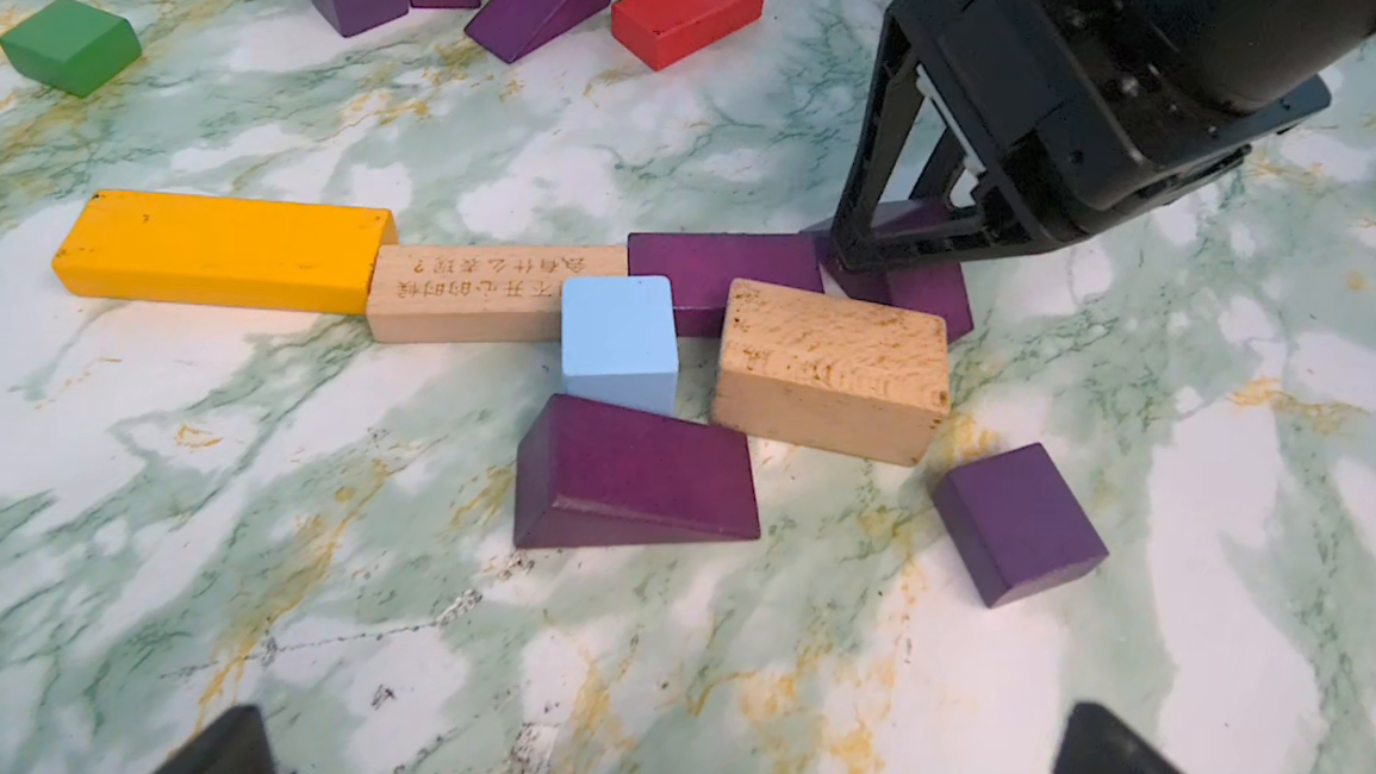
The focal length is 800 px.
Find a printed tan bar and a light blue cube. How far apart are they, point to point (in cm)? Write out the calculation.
Printed tan bar: pixel (484, 289), depth ≈ 23.4 cm
Light blue cube: pixel (618, 348), depth ≈ 20.8 cm
Gap across the image ≈ 4.3 cm
Depth gap = 23.4 − 20.8 = 2.6 cm
Total distance = √(gap across the image² + depth gap²) = √(4.3² + 2.6²) = 5.0 cm
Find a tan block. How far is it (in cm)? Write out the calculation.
Location: (828, 366)
Edges: (721, 352), (949, 396)
Size in pixels = √((949 − 721)² + (396 − 352)²) = 232 px
Actual size ≈ 5.9 cm
Distance from the camera = focal length × actual size ÷ size in pixels = 800 × 5.9 ÷ 232 = 20.3 cm
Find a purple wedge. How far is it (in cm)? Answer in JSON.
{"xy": [630, 476], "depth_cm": 19.9}
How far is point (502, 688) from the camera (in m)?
0.186
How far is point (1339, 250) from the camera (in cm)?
28.6
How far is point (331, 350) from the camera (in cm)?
23.8
